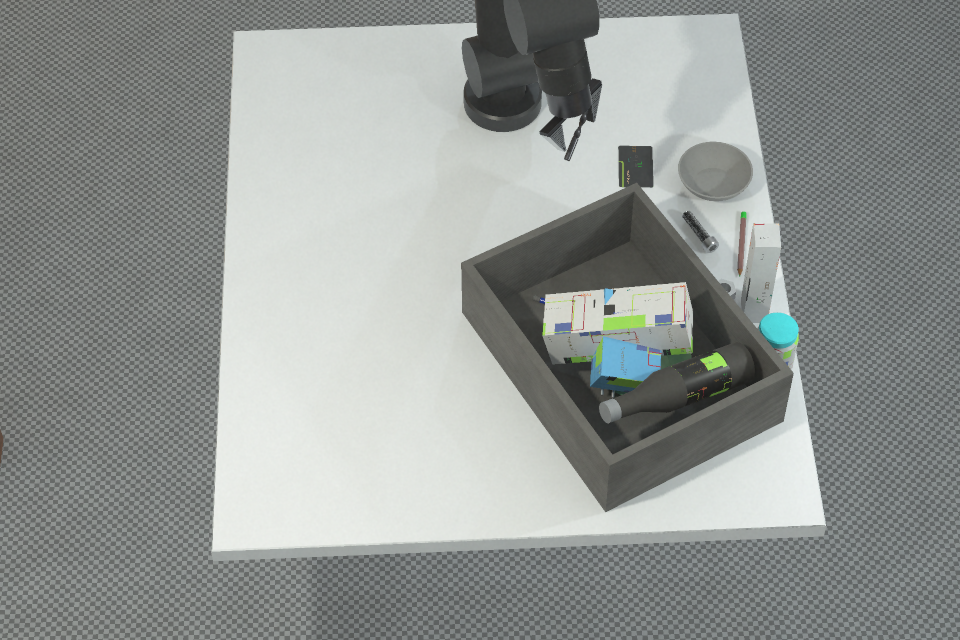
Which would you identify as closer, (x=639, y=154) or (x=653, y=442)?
(x=653, y=442)

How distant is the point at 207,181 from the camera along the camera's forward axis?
13.828 feet

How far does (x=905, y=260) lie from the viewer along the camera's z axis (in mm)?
4075

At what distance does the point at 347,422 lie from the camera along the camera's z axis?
2841 mm

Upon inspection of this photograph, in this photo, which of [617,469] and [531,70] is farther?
[531,70]

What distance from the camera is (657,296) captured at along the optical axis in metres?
2.790

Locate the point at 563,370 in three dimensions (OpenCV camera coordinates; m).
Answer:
(0.121, 0.073, 2.889)

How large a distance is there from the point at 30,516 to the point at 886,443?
1.628 meters

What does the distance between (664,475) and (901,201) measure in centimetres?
161.0

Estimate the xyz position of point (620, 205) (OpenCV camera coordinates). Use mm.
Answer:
(208, -170, 2947)

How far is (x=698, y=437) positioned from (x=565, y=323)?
0.248 metres

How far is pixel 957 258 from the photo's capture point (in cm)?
407.7

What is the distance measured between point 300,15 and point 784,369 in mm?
2092

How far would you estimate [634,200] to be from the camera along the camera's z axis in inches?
116.21

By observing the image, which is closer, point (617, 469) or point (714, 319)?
point (617, 469)

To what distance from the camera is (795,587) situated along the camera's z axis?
11.886 feet

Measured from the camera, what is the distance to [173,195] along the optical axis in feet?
13.754

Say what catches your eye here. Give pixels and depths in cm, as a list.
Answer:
- card (635, 166): 312.6 cm
- box (618, 320): 278.0 cm
